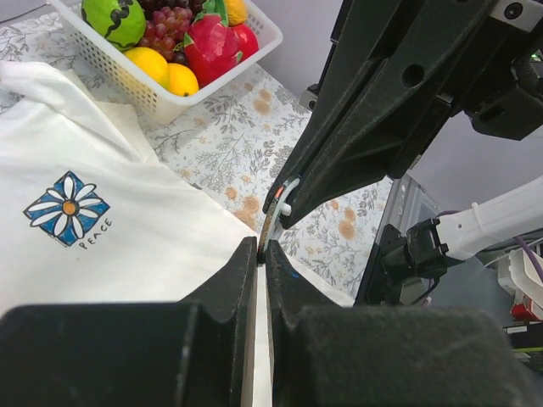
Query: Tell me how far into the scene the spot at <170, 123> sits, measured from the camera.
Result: Looks like 55.7 centimeters.
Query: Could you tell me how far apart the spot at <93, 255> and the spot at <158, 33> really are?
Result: I'd say 34.6 centimeters.
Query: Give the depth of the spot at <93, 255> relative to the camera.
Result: Approximately 40.6 centimeters.
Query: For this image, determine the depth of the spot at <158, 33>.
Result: Roughly 50.8 centimeters.
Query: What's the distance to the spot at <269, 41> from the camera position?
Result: The depth is 66.0 centimeters.
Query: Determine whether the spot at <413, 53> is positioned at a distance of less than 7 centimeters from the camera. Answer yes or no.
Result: no
